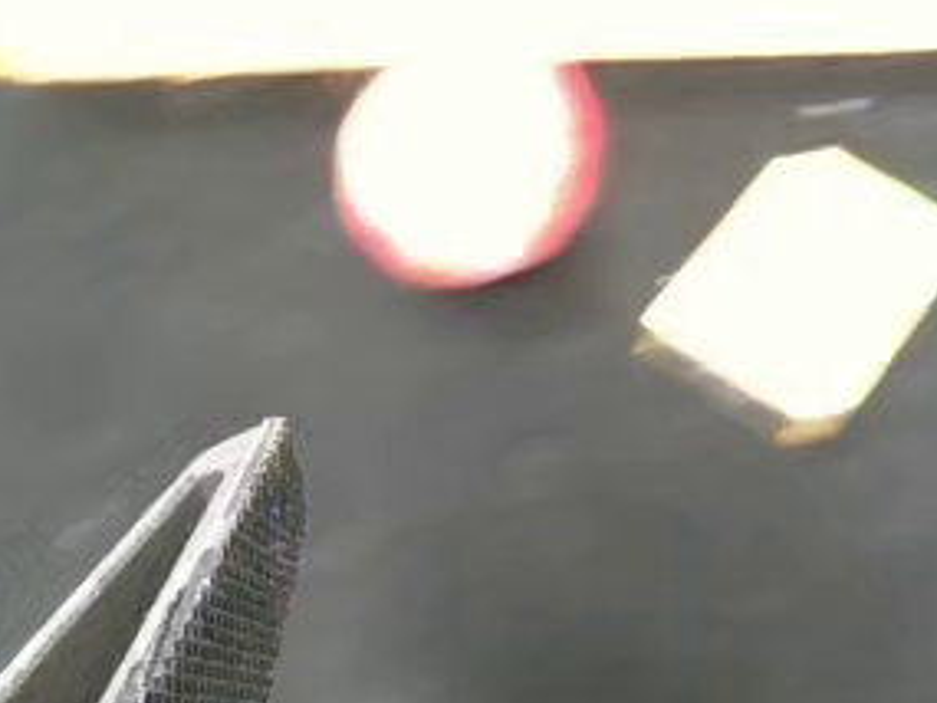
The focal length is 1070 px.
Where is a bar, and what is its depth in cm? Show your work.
Position in the image: (810, 287)
Opposite edges: (723, 217), (898, 350)
Apparent span = sqrt((898 - 723)^2 + (350 - 217)^2) = 220 px
True span ≈ 8.0 cm
Depth = focal length * true span / apparent span = 1070 * 8.0 / 220 = 38.9 cm
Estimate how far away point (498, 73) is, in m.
0.328
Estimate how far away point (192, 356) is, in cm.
32.5
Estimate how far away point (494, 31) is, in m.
0.395
